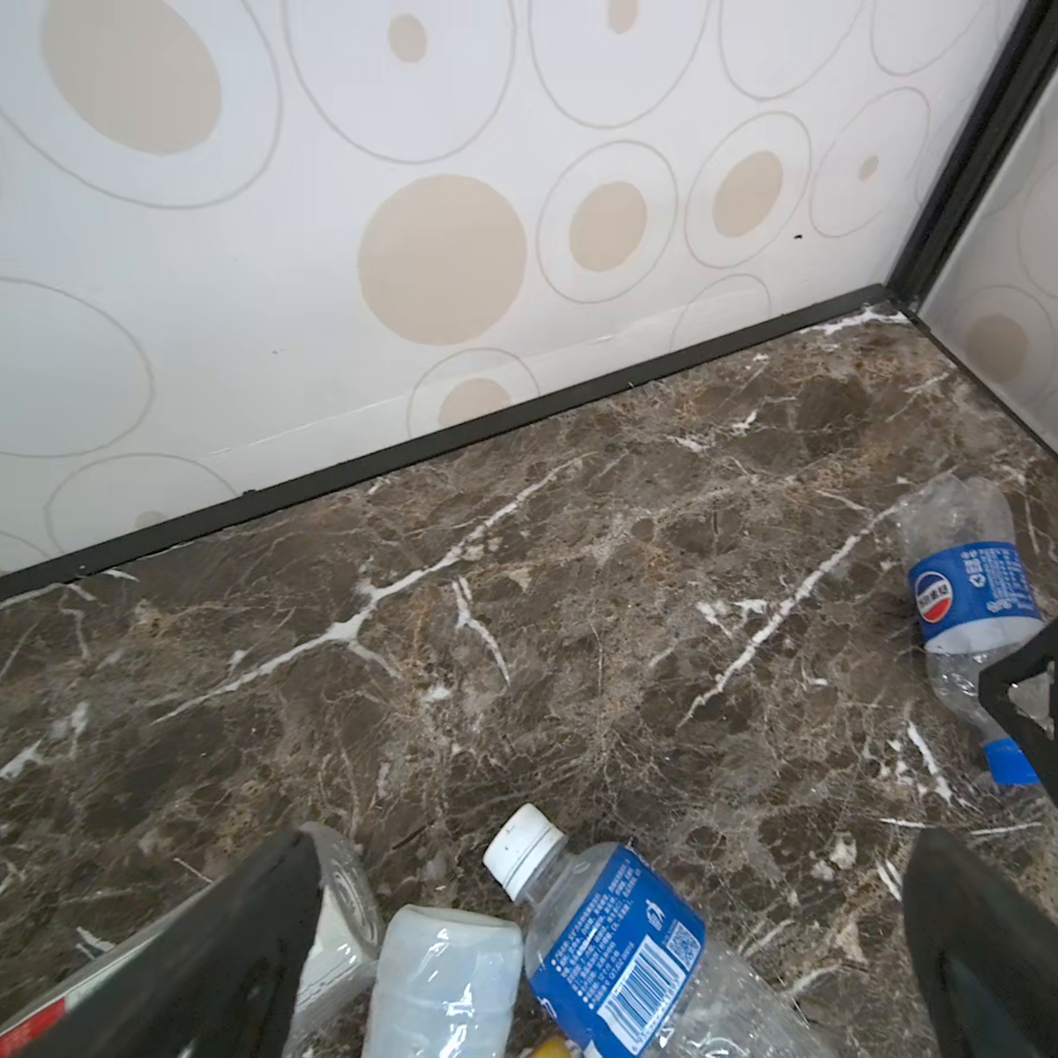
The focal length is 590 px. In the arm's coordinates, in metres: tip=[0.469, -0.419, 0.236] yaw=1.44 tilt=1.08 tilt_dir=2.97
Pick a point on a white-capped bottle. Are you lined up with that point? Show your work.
White-capped bottle: at (611, 953)
Where the gripper would land if lowered straight down: (572, 927)
Error right in the picture: about 0.015 m
Error up in the picture: about -0.008 m
Picture right, in the arm's axes = (cos(yaw), sin(yaw)) = (cos(1.44), sin(1.44)) = (0.130, 0.991)
Picture up, in the arm's axes = (-sin(yaw), cos(yaw)) = (-0.991, 0.130)
Move = error right * picture right + error up * picture up = 0.015 * (0.130, 0.991) + (-0.008) * (-0.991, 0.130) = (0.010, 0.014) m
Goal = tip + move = (0.469, -0.419) + (0.010, 0.014) = (0.479, -0.405) m
Length of the move = sqrt(0.010^2 + 0.014^2) = 0.017 m
Lined up (within 0.02 m)? 0.017 < 0.02, so yes
